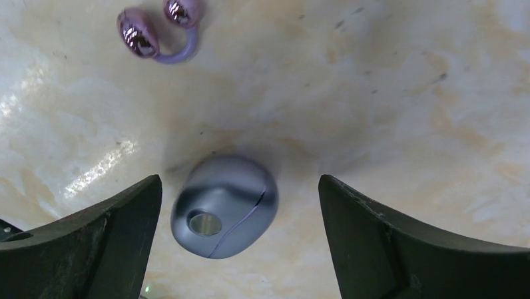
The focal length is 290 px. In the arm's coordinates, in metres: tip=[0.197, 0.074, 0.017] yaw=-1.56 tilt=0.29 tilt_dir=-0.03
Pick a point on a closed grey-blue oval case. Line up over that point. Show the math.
Closed grey-blue oval case: at (225, 206)
Spot straight below the gripper: (239, 181)
Error right in the picture ≈ -0.007 m
Error up in the picture ≈ 0.000 m
Picture right, in the arm's axes = (cos(yaw), sin(yaw)) = (cos(-1.56), sin(-1.56)) = (0.011, -1.000)
Picture up, in the arm's axes = (-sin(yaw), cos(yaw)) = (1.000, 0.011)
Move = error right * picture right + error up * picture up = -0.007 * (0.011, -1.000) + 0.000 * (1.000, 0.011) = (0.000, 0.007) m
Goal = tip + move = (0.197, 0.074) + (0.000, 0.007) = (0.197, 0.081) m
Length of the move = sqrt(0.000^2 + 0.007^2) = 0.007 m
Already lined up (within 0.02 m)? 0.007 < 0.02, so yes
